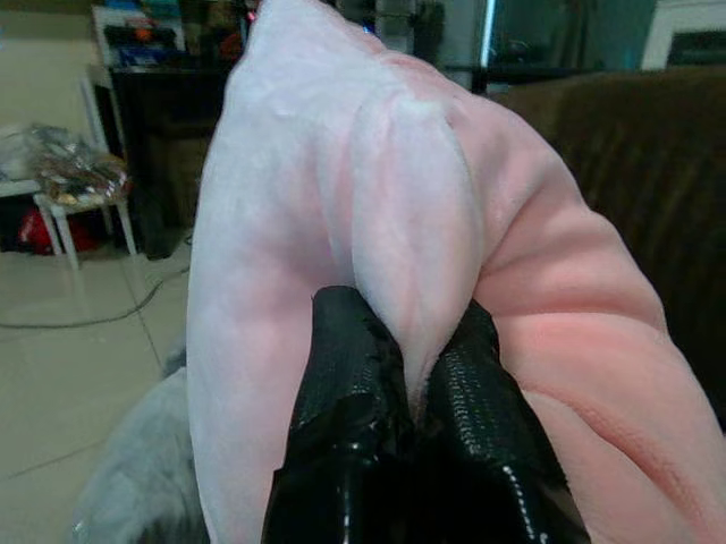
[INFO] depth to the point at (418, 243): 7.5 centimeters.
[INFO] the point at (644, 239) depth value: 55.1 centimeters.
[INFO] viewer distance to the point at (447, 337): 7.0 centimeters.
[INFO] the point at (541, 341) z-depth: 10.7 centimeters.
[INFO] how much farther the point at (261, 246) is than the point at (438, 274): 4.6 centimeters.
